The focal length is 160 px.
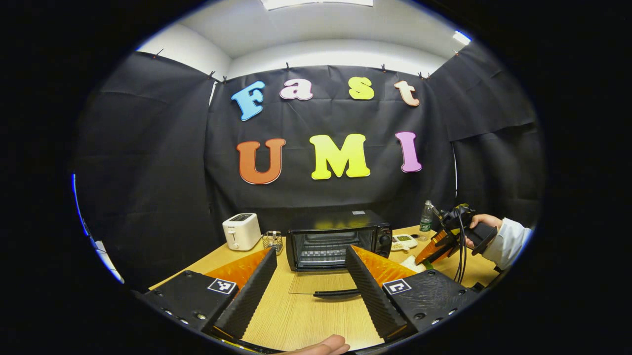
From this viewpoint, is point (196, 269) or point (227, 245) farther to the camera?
point (227, 245)

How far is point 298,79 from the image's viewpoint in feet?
2.94

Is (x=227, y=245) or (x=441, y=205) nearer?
(x=227, y=245)

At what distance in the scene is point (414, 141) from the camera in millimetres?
842

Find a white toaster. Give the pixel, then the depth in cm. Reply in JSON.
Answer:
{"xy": [242, 230], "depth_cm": 58.8}

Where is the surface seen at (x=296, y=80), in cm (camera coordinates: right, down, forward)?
(-12.1, -81.0, 89.8)

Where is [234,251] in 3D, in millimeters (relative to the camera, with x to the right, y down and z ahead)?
(-361, 367, 585)

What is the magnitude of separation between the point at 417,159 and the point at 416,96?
0.61 meters

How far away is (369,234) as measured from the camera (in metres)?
0.47

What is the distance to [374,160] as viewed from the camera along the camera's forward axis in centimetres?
87.1

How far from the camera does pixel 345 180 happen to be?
873mm

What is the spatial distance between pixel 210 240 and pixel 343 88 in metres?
1.45

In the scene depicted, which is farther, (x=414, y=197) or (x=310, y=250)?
(x=414, y=197)

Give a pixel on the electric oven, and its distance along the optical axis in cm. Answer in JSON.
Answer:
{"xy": [338, 240], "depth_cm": 64.4}

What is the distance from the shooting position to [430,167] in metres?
0.85

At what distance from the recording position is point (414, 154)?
0.84 m

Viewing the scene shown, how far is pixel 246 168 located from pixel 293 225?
56.5cm

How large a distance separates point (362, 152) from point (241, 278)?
0.92 meters

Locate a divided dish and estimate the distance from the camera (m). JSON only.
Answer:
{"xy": [404, 241], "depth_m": 0.558}

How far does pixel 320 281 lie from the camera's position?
404mm
